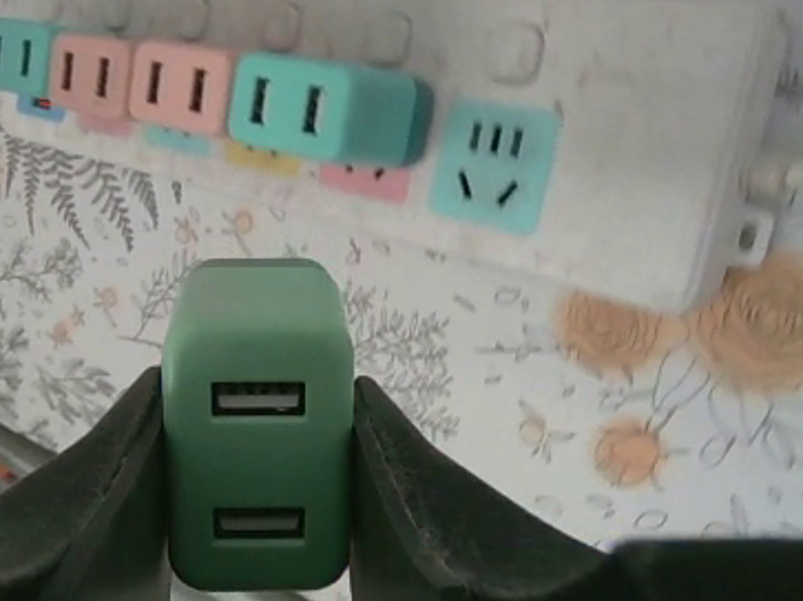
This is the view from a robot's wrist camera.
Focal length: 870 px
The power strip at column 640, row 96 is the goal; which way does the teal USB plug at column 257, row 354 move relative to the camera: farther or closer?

farther

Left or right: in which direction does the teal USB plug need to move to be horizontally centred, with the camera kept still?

right

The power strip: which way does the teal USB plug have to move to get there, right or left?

right

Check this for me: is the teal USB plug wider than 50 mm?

no

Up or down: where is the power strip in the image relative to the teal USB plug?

up

